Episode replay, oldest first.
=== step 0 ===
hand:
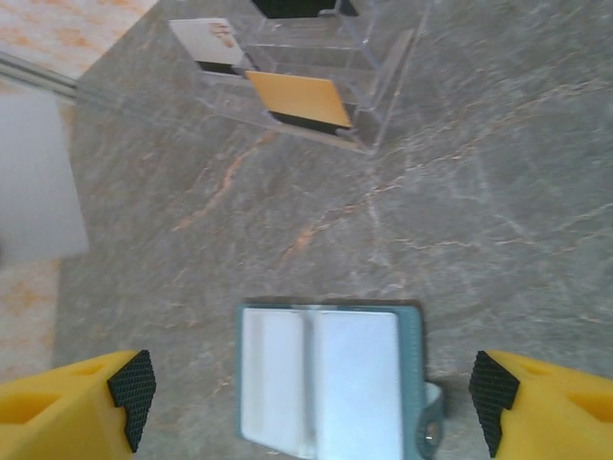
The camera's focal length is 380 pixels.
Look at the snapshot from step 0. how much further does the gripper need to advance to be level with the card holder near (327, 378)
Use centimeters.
10.7cm.
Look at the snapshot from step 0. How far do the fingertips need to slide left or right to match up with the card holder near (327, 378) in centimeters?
1.0cm to the right.
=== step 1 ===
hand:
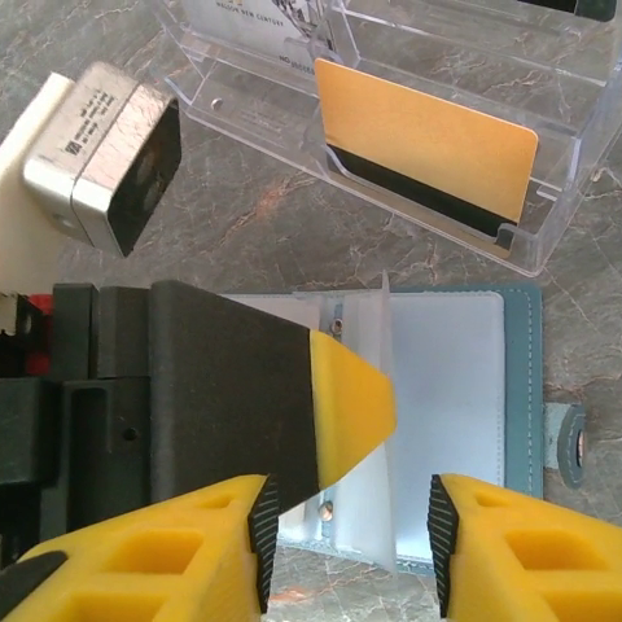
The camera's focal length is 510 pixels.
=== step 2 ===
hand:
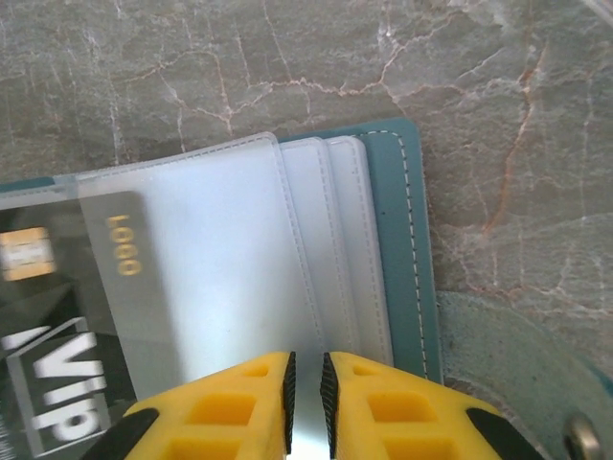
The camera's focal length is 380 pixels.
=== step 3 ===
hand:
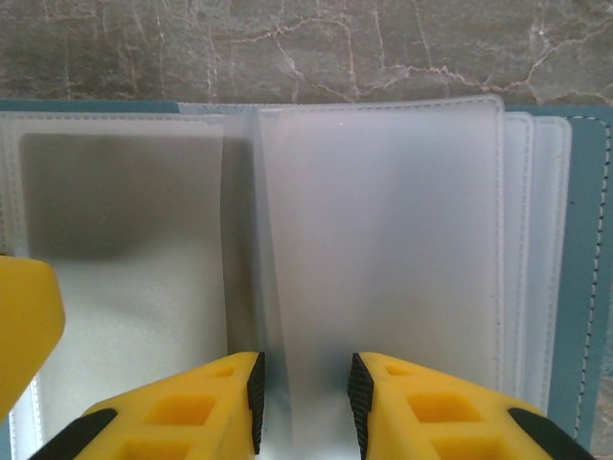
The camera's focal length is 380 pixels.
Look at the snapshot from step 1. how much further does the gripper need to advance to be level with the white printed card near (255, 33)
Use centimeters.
18.2cm.
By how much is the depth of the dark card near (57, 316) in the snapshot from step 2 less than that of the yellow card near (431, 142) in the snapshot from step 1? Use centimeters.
8.5cm.
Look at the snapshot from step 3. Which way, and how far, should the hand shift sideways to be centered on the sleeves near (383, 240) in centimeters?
1.6cm to the right.
